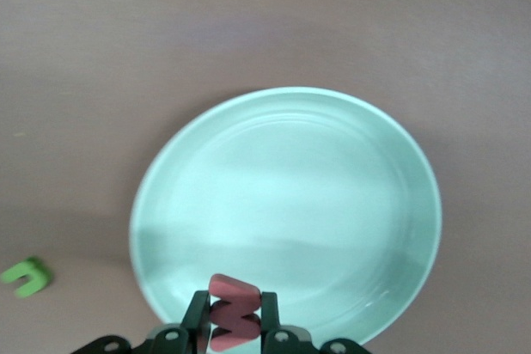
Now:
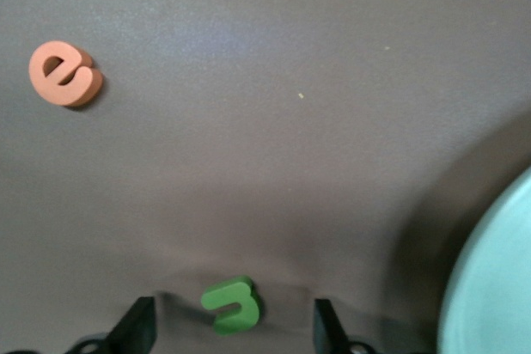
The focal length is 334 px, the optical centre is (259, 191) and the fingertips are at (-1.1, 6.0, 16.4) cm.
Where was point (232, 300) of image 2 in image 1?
[22, 274]
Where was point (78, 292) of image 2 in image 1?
out of view
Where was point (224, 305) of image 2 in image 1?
[18, 278]
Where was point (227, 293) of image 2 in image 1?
[17, 270]
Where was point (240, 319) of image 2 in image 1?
[29, 286]
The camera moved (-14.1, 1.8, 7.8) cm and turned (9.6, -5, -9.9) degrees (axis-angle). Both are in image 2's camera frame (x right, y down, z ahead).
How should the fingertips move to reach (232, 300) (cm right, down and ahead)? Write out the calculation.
Match in image 1: (22, 274)
Lens distortion: small
Without the rotation = (22, 274) rotated by (-9.6, 5, 9.9) degrees = (39, 289)
Shift in x = 39 - 232 = -193 px
Pixels from centre = 39 - 259 = -220 px
Depth = (focal length × move right - pixels from centre × move ahead) / shift = (334 × (-14.1) - (-220) × 7.8) / (-193) = (-4709.4 - (-1716)) / (-193) = -2993.4 / (-193) = 15.5 cm
Right of the camera = (x - centre x) × depth / focal length = (232 - 259) × 15.5 / 334 = -1.3 cm
Down from the camera = (y - centre y) × depth / focal length = (300 - 191) × 15.5 / 334 = 5.1 cm
Offset = (right, down, depth) - fingertips = (-1.3, 5.1, 15.5) - (-1.1, 6.0, 16.4) = (-0.2, -0.9, -0.9) cm
Between the fingers? yes
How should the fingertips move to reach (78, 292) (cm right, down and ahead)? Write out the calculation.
Match in image 1: out of view, so can't triangulate
Depth by eye ≈ 16.1 cm
Right of the camera ≈ -8.8 cm
Down from the camera ≈ 5.0 cm
Offset = (right, down, depth) - fingertips = (-8.8, 5.0, 16.1) - (-1.1, 6.0, 16.4) = (-7.7, -1.0, -0.3) cm
Between the fingers? no
